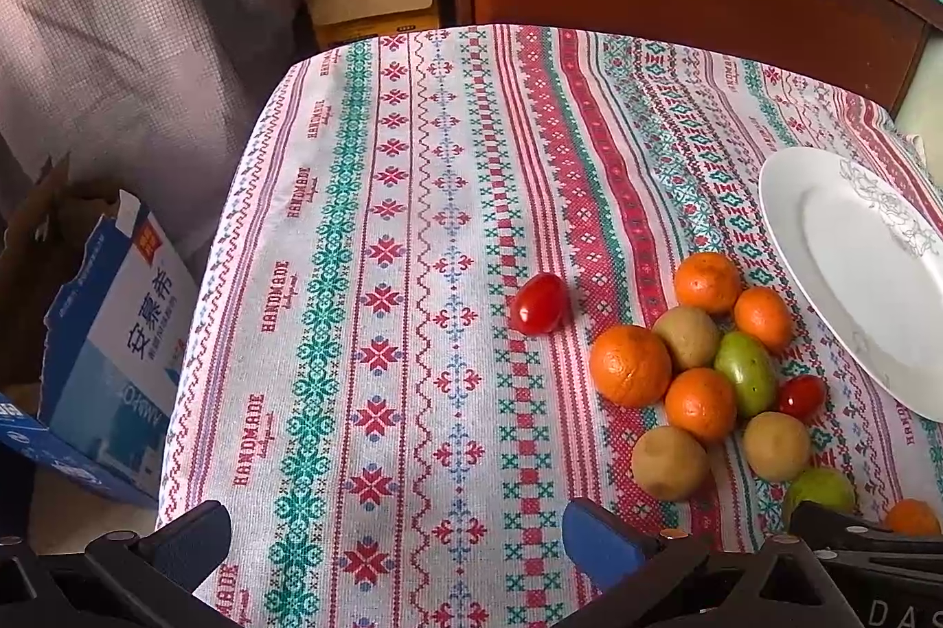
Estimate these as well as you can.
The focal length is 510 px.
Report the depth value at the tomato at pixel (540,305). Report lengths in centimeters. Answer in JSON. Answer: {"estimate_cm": 20.0}
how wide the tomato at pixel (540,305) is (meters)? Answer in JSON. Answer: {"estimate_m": 0.022}
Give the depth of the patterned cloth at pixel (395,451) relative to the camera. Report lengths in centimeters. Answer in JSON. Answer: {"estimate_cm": 19.1}
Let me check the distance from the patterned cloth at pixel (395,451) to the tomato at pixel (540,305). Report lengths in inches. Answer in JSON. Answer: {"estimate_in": 3.2}
